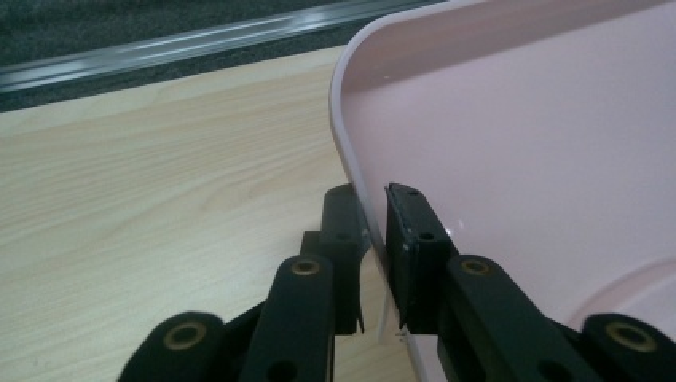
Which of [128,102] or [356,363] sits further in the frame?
[128,102]

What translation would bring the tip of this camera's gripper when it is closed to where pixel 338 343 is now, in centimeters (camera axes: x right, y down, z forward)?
(-0.9, 9.6, 12.1)

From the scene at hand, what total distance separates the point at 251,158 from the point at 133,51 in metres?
0.998

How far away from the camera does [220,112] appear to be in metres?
0.275

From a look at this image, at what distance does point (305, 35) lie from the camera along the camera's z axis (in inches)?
43.38

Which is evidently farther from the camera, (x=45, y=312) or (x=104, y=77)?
(x=104, y=77)

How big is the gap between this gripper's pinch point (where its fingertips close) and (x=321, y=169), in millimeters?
161

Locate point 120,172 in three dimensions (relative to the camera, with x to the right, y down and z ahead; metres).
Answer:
(-0.159, -0.014, 0.250)

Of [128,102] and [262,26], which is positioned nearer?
[128,102]

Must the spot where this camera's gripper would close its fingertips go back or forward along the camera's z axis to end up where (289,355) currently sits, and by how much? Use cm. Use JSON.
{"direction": "back", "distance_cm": 6.3}

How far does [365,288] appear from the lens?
0.248 m

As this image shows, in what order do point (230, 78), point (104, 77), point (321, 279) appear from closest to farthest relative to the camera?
point (321, 279), point (230, 78), point (104, 77)

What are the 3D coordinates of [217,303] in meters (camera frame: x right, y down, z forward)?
(-0.081, 0.076, 0.233)

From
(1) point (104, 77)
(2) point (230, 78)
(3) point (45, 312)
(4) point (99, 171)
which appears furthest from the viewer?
(1) point (104, 77)

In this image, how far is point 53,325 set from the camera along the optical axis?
21.6 cm

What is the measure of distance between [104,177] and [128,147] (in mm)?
27

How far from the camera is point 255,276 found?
0.241 meters

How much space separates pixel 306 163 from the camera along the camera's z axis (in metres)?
0.271

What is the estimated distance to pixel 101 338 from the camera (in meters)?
0.217

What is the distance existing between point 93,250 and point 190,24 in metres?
1.036

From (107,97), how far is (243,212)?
142 mm

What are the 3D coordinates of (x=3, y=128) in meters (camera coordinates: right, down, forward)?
(-0.242, -0.046, 0.249)

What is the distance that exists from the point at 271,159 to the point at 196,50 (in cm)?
94.7

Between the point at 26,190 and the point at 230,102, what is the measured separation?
0.502 ft

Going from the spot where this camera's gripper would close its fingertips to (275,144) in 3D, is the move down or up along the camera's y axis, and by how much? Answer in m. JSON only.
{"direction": "up", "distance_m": 0.045}

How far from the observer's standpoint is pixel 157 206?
0.247m

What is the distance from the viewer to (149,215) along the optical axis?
0.244 meters
